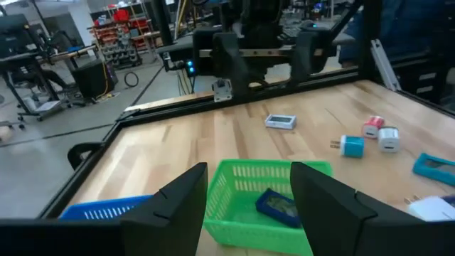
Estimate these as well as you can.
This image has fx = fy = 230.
Operator: To centre the blue tray @ (102, 210) in the shot, which way should the camera pan, right or left? Return JSON.
Robot: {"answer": "left"}
Operator: To move the blue tray @ (102, 210) farther from the middle of the picture, which way would it have to go, left or right? Return JSON.
Robot: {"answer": "left"}
